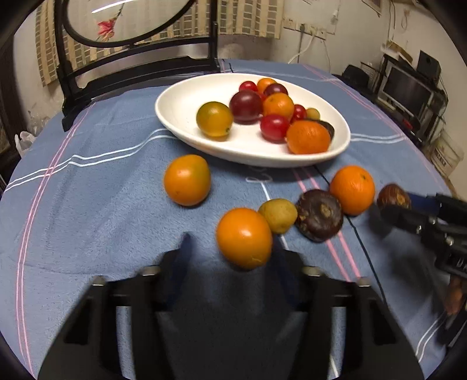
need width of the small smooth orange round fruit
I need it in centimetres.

Approximately 3.4 centimetres

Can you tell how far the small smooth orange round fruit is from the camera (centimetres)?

Approximately 9.7 centimetres

